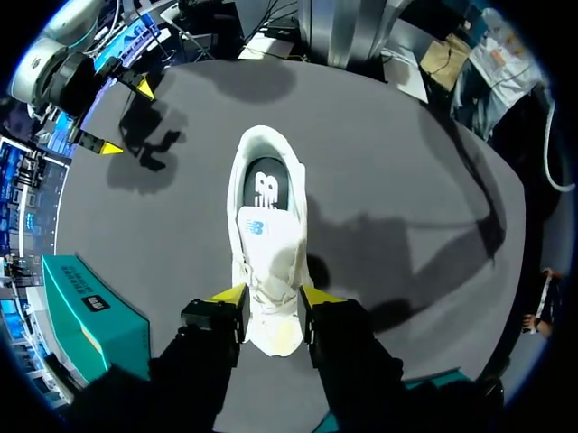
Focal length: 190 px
the dark insole at pixel (x=264, y=185) distance to camera: 0.245 m
distance from camera to pixel (x=225, y=230): 0.285 m
line length the shoe at pixel (x=272, y=262) to the dark insole at pixel (x=264, y=185): 0.104 m
the shoe at pixel (x=272, y=262) distance to camera: 0.187 m
pixel (x=191, y=233) range from camera: 0.288 m
farther object (pixel (x=288, y=230) | pixel (x=446, y=221)): Pixel (x=446, y=221)
